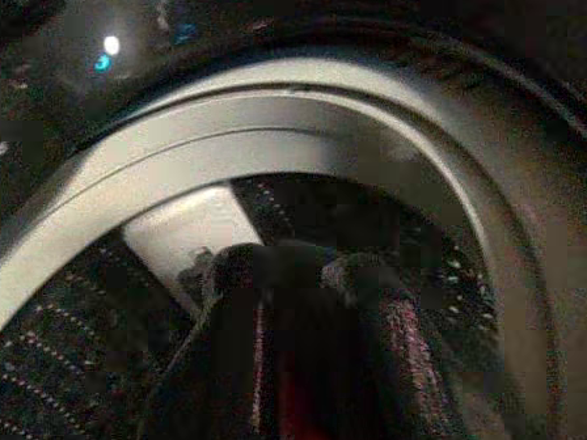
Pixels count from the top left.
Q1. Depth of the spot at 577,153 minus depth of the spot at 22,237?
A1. -16.6 centimeters

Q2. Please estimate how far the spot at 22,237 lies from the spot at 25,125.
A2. 10.1 centimeters

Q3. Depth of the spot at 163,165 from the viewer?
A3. 42.4 centimeters

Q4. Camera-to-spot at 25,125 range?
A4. 36.7 centimeters

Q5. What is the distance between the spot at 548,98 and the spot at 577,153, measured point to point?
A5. 3.0 centimeters

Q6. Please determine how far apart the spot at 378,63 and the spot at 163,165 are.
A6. 19.1 centimeters

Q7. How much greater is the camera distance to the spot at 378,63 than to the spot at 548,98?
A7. 6.4 centimeters

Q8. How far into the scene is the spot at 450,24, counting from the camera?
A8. 29.4 centimeters

